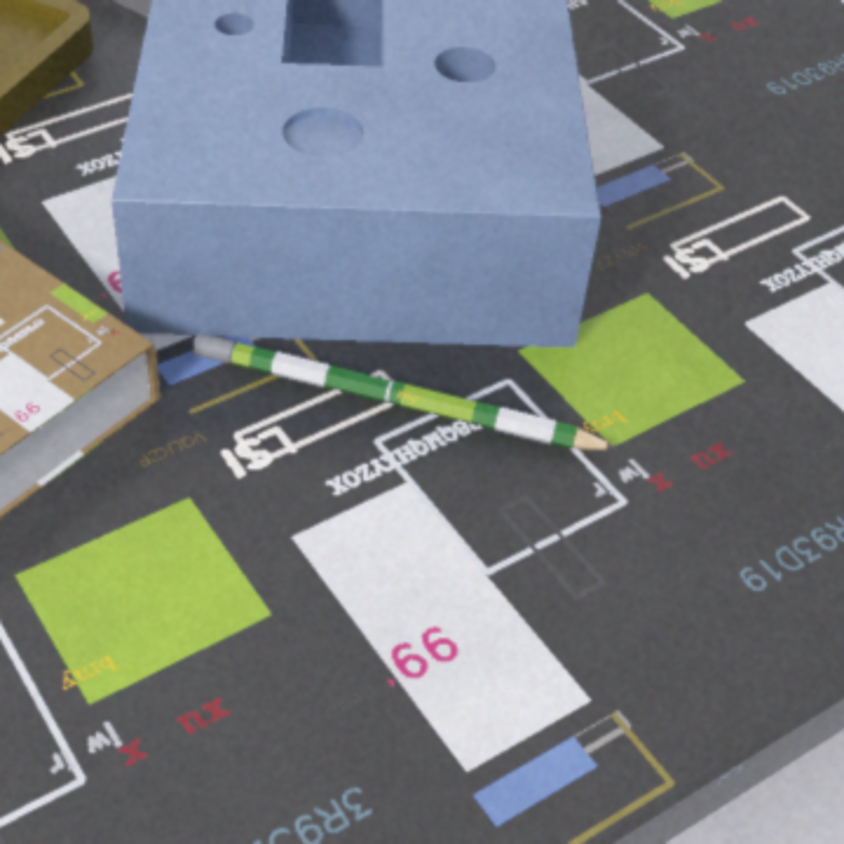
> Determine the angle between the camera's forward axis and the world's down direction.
43 deg
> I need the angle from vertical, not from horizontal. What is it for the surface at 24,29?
89 deg
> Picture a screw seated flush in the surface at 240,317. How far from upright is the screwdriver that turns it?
90 deg
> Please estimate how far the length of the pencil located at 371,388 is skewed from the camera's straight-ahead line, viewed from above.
78 deg
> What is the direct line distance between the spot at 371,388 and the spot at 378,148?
3 in
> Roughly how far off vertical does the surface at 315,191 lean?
90 deg
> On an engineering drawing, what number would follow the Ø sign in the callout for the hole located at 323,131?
1 in
